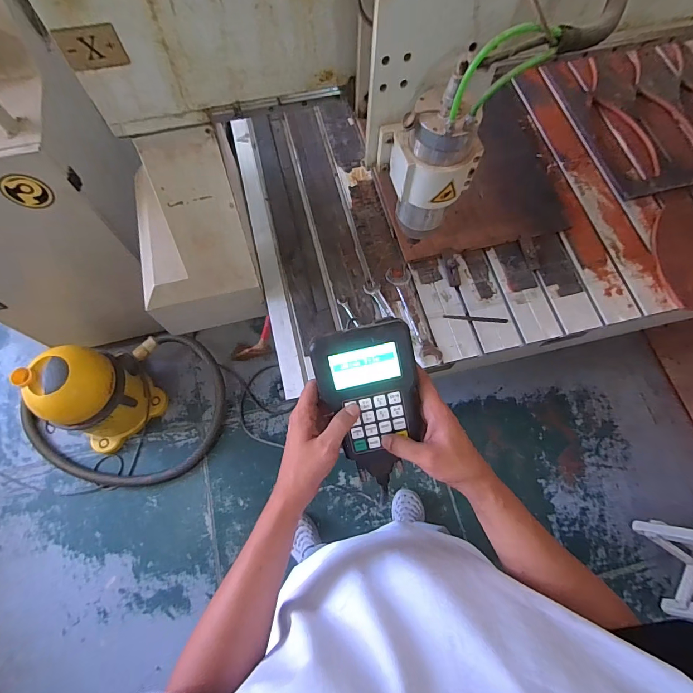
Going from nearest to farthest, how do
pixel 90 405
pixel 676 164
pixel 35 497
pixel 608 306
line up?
pixel 608 306
pixel 676 164
pixel 90 405
pixel 35 497

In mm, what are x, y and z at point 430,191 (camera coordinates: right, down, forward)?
(140, -258, 643)

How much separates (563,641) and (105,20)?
0.853 meters

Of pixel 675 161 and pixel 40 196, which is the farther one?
pixel 675 161

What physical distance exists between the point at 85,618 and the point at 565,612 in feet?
5.372

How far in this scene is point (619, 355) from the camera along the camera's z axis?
5.288 ft

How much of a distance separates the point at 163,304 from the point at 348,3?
63.9 centimetres

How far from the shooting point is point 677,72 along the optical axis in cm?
118.4

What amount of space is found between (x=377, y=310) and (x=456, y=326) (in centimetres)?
18.8

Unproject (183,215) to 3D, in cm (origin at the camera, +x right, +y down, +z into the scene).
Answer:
(-33.2, -26.4, 77.1)

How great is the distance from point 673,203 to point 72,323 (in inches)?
80.21

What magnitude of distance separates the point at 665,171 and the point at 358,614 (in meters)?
1.305

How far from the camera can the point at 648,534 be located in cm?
133.1

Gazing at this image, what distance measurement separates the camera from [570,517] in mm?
1394

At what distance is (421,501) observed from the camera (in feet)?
4.491

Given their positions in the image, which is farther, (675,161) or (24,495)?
(24,495)

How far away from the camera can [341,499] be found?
55.77 inches

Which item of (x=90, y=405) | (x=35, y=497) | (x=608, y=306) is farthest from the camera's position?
(x=35, y=497)

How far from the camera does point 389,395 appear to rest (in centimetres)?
40.4

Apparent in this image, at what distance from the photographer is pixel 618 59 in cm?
116.5

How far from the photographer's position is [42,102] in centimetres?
85.7

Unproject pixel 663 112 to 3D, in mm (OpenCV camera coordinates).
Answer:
(910, -667, 1113)
